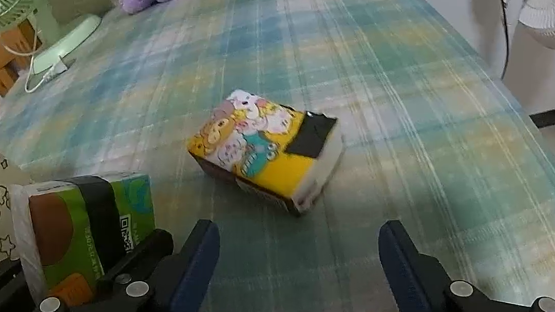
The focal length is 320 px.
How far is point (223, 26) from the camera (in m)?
0.324
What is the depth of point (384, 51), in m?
0.239
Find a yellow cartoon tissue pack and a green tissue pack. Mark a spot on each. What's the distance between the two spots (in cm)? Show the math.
Yellow cartoon tissue pack: at (268, 147), depth: about 15.7 cm
Green tissue pack: at (91, 229), depth: about 10.5 cm
Gap in the image plane: about 7.6 cm
Depth gap = 15.7 - 10.5 = 5.2 cm
Distance = sqrt(gap in the image plane^2 + depth gap^2) = sqrt(7.6^2 + 5.2^2) = 9.2 cm
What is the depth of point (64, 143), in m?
0.248
